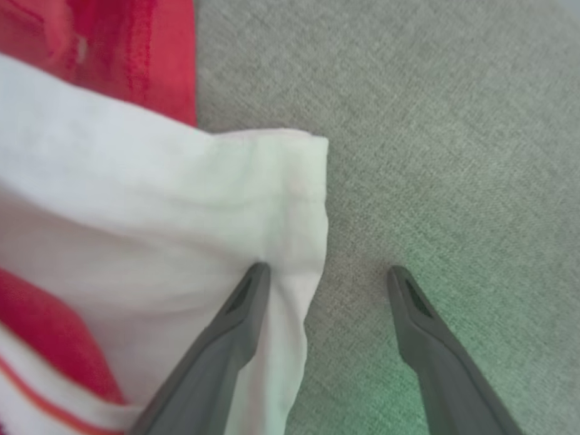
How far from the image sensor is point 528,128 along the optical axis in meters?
0.11

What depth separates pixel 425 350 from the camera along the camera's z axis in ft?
0.25

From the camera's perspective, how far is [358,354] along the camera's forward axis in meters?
0.11

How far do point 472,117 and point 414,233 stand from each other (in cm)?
4.9

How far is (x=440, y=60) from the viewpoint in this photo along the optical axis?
108 millimetres

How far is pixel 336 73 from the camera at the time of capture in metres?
0.10

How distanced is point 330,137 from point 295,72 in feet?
0.08

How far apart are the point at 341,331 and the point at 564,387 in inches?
3.81

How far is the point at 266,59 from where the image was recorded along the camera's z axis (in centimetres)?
10.5

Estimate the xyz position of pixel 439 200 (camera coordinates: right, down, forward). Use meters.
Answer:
(0.054, -0.006, 0.107)

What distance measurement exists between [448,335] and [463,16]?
115 millimetres

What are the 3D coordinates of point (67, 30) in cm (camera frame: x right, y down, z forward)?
(-7.3, -6.2, 10.7)

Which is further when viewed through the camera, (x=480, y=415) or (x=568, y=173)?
(x=568, y=173)

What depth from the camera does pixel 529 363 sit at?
110mm

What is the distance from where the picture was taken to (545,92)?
0.366 feet

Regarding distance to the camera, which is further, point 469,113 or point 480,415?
point 469,113

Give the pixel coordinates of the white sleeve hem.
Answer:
[274, 183]
